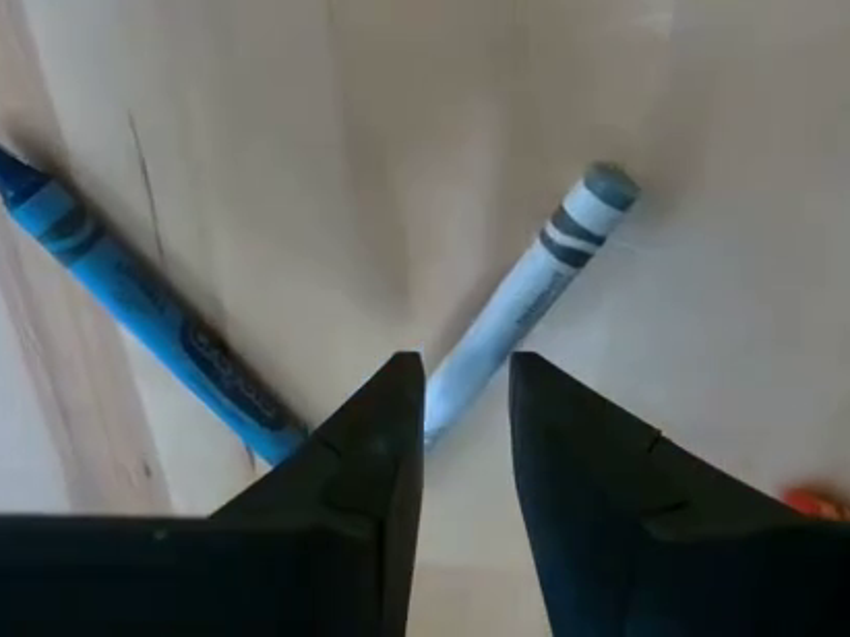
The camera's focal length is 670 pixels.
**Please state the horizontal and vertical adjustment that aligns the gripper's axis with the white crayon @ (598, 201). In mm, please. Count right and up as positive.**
(18, 31)

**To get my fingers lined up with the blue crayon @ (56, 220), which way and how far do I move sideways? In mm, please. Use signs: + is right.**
-65

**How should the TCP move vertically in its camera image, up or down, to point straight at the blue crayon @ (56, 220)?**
up

